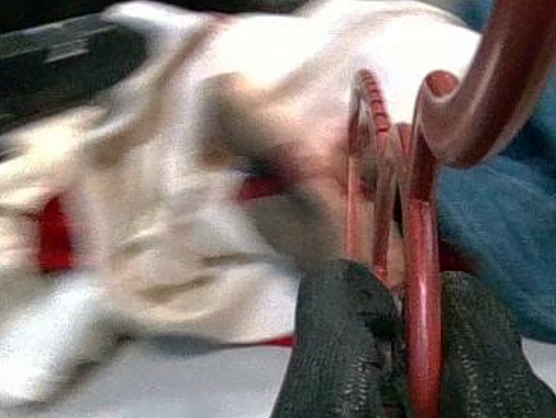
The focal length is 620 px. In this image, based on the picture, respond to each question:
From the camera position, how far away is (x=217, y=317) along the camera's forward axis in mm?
269

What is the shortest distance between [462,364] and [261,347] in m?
0.217

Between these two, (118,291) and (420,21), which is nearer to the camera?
(118,291)

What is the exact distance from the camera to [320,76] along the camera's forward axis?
31.4 cm

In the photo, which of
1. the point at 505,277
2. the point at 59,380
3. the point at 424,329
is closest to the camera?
the point at 424,329

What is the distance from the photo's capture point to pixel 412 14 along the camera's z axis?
0.368 metres

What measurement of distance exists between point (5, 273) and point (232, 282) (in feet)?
0.398

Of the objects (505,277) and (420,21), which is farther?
(420,21)

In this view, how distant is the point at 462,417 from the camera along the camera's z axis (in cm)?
6.0

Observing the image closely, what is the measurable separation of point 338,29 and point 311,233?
0.138 m

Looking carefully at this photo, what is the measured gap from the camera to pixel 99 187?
0.969 feet

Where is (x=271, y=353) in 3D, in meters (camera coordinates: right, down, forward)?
(-0.002, 0.064, 0.270)

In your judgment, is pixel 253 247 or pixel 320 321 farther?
pixel 253 247

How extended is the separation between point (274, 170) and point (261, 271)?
1.78 inches

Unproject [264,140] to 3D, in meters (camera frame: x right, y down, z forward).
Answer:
(-0.005, -0.029, 0.270)

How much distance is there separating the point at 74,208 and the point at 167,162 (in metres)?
0.048

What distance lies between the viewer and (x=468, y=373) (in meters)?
0.064

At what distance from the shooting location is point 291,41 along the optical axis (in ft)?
1.091

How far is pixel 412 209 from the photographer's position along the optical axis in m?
0.084

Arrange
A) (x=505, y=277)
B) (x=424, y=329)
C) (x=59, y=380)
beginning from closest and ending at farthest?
(x=424, y=329)
(x=505, y=277)
(x=59, y=380)

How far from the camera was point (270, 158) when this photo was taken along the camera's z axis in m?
0.269

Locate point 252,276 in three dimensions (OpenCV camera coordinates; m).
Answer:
(-0.011, 0.030, 0.270)
